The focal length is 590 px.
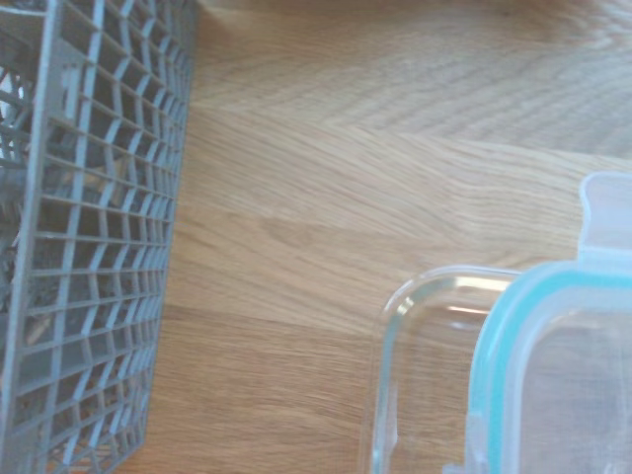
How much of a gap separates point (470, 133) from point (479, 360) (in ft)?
0.358

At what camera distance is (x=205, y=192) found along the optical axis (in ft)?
0.987

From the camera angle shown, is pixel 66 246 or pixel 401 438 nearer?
pixel 66 246

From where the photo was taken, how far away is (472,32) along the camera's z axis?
29.1 centimetres

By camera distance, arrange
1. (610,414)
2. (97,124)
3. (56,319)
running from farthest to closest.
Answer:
1. (610,414)
2. (97,124)
3. (56,319)

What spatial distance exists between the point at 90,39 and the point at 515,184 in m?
0.195

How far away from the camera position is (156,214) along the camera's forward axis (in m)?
0.280

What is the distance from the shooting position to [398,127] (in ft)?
0.959

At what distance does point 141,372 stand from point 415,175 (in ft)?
0.532

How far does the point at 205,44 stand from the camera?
0.305 m

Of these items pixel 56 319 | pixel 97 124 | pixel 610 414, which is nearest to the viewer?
pixel 56 319

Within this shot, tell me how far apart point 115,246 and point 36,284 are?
0.055 metres

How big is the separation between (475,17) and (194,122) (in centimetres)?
14.9

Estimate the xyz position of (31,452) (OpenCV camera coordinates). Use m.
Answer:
(-0.095, 0.069, 0.194)

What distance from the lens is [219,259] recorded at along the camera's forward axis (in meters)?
0.298

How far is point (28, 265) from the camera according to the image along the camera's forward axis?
6.95 inches

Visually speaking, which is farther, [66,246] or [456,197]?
[456,197]

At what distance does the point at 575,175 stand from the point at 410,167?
0.077 meters

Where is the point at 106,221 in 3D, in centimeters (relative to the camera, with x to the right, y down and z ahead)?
(-8.3, -0.7, 22.6)

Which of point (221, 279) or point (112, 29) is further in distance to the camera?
point (221, 279)

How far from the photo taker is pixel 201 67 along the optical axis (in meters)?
0.304

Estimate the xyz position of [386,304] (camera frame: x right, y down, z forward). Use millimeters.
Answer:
(30, 31, 289)

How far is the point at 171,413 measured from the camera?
0.297 meters
